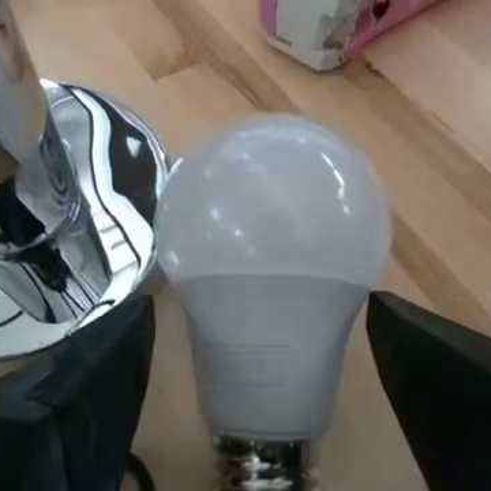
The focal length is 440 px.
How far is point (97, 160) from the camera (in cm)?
13.6
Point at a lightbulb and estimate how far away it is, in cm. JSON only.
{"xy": [273, 233], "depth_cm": 9.4}
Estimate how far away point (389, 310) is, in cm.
9.5
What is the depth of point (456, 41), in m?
0.20
